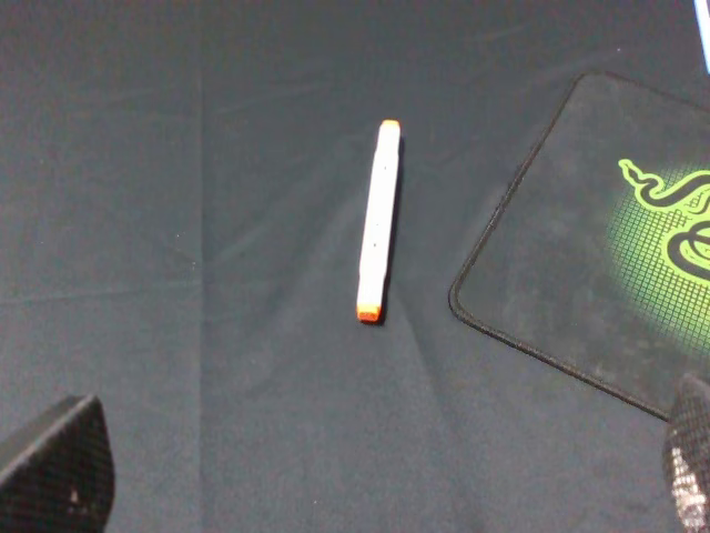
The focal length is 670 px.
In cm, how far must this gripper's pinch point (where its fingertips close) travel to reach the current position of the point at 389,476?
23.1

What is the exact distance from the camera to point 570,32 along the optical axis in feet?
1.74

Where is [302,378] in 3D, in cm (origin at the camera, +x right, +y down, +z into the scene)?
(-3.2, 5.9, 37.1)

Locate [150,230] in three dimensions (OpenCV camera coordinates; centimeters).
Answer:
(-13.2, -2.5, 42.4)

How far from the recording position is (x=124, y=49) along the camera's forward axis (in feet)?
1.68

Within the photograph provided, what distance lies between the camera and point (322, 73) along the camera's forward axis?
0.50 m

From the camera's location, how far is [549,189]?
44.6 cm

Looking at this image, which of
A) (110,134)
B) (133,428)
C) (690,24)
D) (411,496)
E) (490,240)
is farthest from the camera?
(690,24)

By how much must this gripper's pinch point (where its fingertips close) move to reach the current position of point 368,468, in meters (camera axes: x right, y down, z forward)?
(0.001, 0.071, 0.221)

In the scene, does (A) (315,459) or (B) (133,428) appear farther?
(A) (315,459)

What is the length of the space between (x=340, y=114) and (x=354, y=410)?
22.1cm

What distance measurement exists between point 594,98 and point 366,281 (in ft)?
0.77

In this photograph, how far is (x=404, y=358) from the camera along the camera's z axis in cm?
37.9

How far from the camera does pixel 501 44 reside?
52.2cm

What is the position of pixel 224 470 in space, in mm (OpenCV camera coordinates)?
(-69, 101, 342)

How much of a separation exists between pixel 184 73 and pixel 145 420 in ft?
1.44

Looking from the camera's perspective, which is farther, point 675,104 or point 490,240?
point 675,104

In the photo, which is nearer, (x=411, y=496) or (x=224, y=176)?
(x=411, y=496)

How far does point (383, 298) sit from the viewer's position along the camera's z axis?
399mm

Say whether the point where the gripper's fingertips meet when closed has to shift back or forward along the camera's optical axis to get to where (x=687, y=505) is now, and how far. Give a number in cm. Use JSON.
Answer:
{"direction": "back", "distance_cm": 3.1}

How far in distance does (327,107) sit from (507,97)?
131mm

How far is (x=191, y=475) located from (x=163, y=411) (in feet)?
0.81

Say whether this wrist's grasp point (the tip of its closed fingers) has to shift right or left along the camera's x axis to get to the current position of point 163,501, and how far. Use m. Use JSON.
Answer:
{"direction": "left", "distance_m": 0.036}

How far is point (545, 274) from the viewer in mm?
410

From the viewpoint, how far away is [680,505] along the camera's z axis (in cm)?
9.4

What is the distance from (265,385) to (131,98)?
24.8cm

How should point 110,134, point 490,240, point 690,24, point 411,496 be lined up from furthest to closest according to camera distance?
1. point 690,24
2. point 110,134
3. point 490,240
4. point 411,496
